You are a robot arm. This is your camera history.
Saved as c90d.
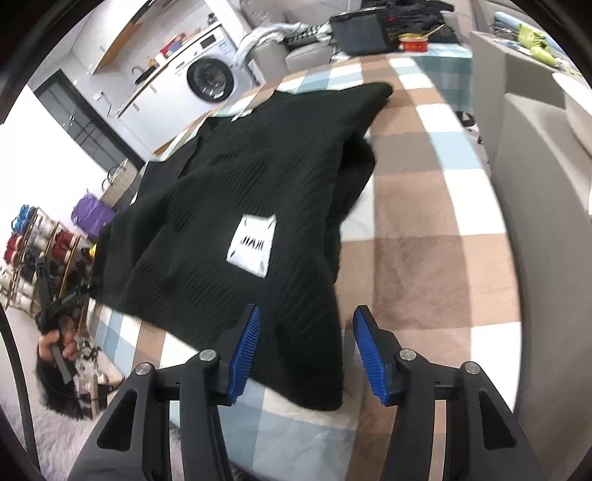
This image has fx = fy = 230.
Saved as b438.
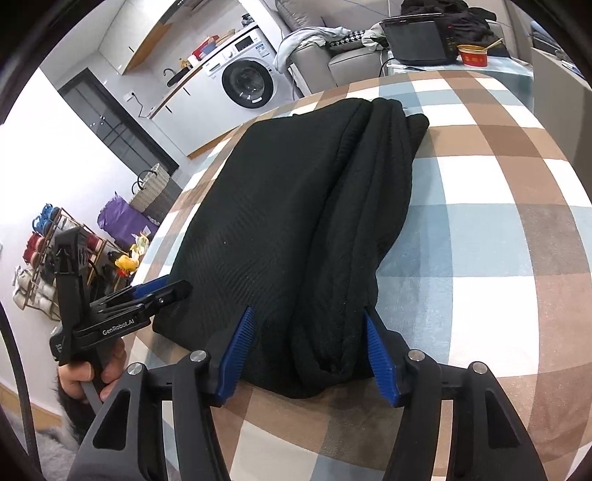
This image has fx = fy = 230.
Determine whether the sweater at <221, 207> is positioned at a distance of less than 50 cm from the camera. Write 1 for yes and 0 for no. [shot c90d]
1
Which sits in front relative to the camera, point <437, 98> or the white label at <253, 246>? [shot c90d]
The white label at <253, 246>.
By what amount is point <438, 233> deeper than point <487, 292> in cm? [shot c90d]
3.6 cm.
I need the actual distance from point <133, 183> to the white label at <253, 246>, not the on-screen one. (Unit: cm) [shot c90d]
171.2 cm.
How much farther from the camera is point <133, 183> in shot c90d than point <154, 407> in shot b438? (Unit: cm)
129.3 cm.
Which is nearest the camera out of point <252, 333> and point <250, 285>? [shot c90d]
Point <252, 333>.
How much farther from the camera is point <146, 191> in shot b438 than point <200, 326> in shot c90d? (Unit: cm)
114.3 cm.
